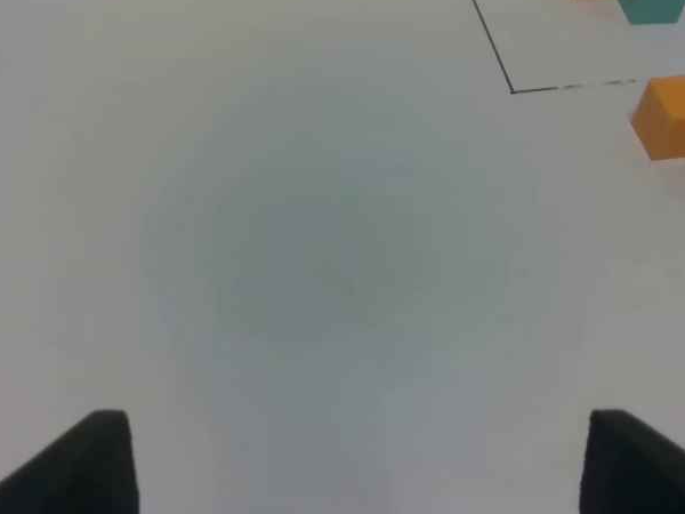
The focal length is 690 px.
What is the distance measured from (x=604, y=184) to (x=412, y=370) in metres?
0.197

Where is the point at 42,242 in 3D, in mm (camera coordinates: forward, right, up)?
(439, -188, 9)

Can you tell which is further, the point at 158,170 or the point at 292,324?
the point at 158,170

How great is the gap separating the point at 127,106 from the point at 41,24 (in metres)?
0.129

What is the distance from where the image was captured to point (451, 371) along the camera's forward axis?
15.34 inches

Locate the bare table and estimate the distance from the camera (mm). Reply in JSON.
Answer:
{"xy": [319, 260], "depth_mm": 433}

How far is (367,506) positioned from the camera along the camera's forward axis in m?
0.345

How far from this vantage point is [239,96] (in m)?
0.521

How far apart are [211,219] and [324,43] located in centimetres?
19.4

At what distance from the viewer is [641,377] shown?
38.9cm

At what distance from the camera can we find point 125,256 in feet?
1.423

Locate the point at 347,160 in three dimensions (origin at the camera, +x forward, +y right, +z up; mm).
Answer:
(484, 4, 67)

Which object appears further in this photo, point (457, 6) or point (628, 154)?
point (457, 6)

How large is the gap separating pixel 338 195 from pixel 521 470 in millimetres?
207

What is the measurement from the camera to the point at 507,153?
49.0 cm

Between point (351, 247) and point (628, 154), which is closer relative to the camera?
point (351, 247)

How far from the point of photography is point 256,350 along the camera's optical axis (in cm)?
39.6

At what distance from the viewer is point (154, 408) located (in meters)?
0.374
